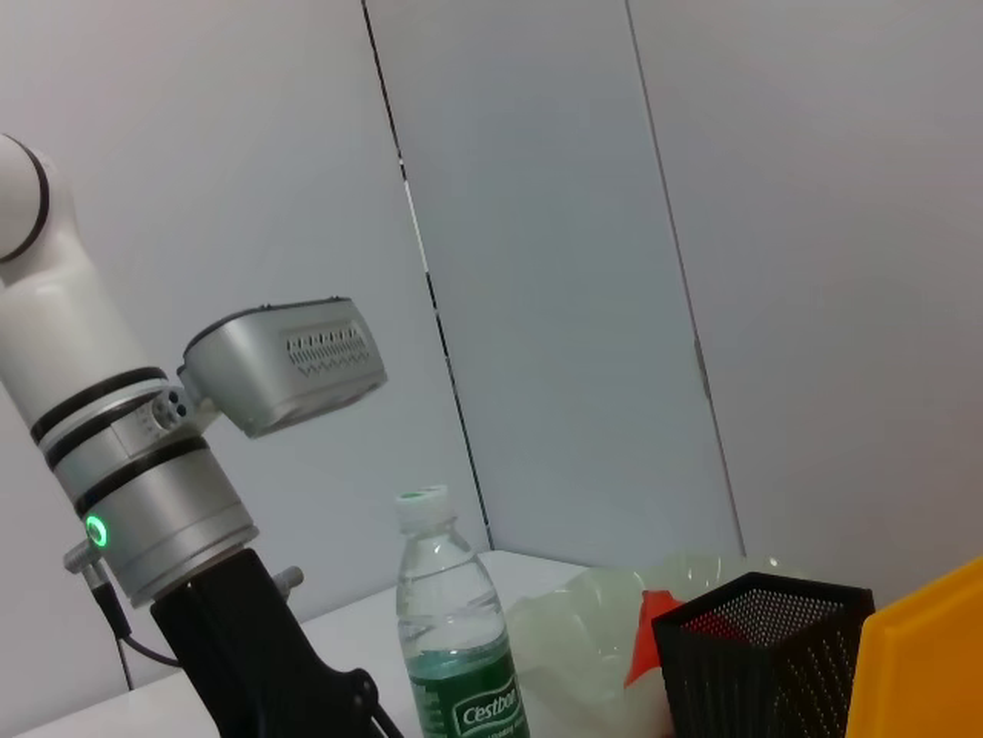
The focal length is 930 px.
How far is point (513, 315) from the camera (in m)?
0.934
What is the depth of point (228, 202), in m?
0.947
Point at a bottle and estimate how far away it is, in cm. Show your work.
Location: (449, 608)
Opposite edges: (399, 629), (501, 607)
Size in pixels = √((501 - 399)² + (629 - 607)²) = 104 px
Real size ≈ 5.7 cm
Distance = focal length × real size / size in pixels = 930 × 5.7 / 104 = 51.0 cm
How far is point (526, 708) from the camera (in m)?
0.550
